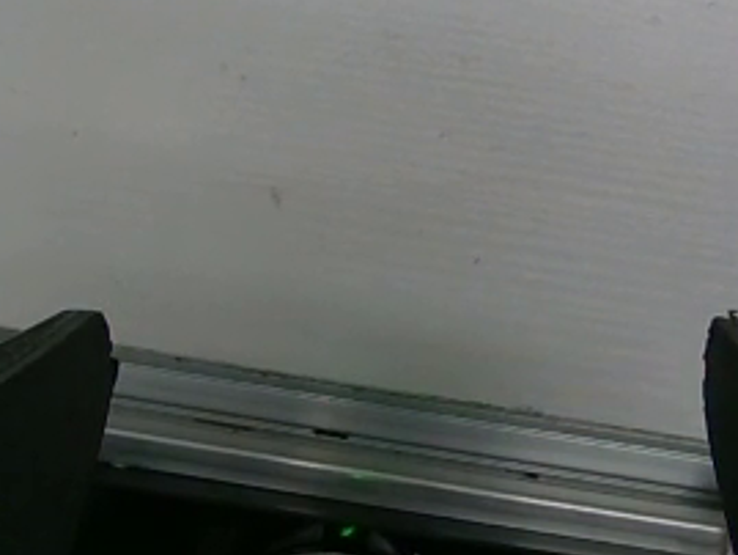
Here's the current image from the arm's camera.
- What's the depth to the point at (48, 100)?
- 270 mm
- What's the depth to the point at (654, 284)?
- 270 mm
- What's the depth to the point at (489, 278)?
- 273 mm
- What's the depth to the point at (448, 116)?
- 263 mm
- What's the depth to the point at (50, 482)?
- 132 mm
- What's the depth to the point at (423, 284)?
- 275 mm
